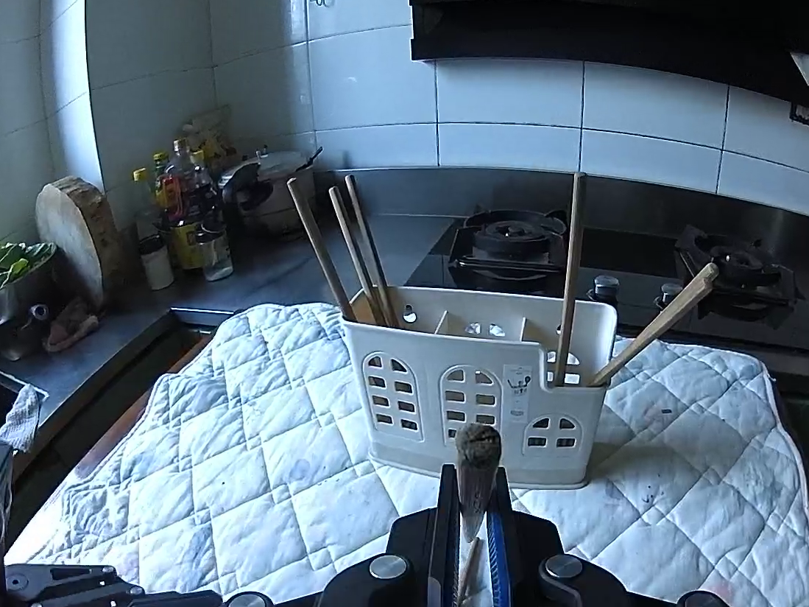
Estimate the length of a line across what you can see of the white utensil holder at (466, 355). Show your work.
Physical size ≈ 18.5 cm
Edges: (355, 376), (604, 398)
Size in pixels = sqrt((604 - 355)^2 + (398 - 376)^2) = 250 px
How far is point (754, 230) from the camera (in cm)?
86.9
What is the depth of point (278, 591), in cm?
28.4
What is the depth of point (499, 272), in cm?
76.2
